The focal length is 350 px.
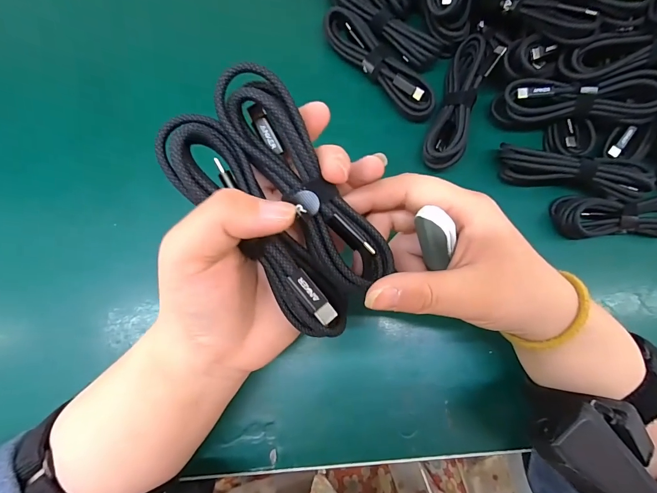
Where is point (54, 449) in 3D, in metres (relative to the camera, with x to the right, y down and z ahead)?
(-0.131, 0.097, 0.171)

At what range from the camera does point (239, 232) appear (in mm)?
133

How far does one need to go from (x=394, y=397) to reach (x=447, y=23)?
0.29 meters

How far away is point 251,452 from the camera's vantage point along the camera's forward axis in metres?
0.24

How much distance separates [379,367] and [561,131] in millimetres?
236

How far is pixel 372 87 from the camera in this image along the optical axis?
0.950 feet

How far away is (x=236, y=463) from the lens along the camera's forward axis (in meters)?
0.24

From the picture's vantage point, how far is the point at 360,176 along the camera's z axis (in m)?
0.17

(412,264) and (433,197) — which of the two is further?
(412,264)

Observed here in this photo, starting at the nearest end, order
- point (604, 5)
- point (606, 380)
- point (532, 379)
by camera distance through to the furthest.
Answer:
point (606, 380), point (532, 379), point (604, 5)

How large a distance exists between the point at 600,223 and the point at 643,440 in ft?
0.53

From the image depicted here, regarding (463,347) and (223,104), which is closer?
(223,104)

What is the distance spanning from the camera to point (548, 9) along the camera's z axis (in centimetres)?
24.4

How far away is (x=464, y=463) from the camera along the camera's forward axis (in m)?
0.39

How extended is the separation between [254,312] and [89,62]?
0.63 meters

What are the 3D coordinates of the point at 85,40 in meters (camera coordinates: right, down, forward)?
(-0.379, -0.322, 0.571)

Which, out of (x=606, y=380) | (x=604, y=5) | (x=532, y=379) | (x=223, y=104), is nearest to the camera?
(x=223, y=104)

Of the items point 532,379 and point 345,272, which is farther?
point 532,379

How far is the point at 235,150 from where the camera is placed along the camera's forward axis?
157mm

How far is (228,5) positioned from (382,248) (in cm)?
75.4

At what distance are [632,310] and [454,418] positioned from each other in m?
0.17

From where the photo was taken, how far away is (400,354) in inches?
10.03

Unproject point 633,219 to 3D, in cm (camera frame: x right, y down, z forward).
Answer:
(23.4, -2.1, 25.2)
